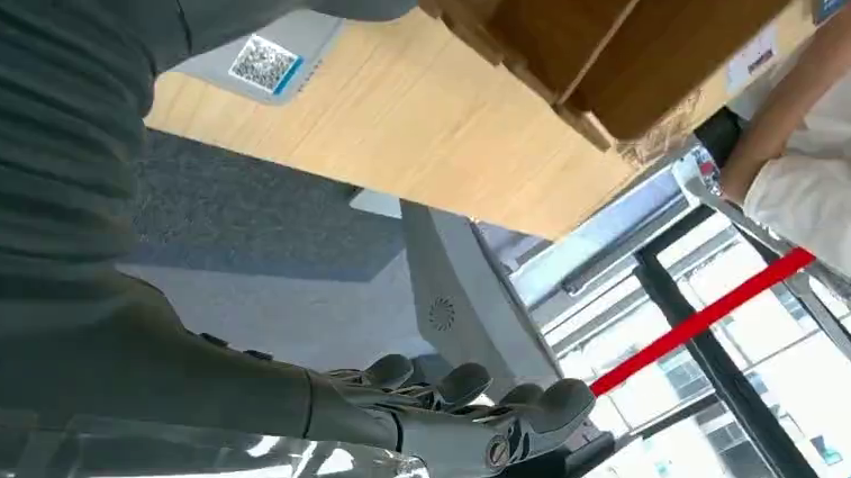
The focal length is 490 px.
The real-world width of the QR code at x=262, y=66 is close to 23 mm.
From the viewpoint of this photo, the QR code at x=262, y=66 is 210 mm away.
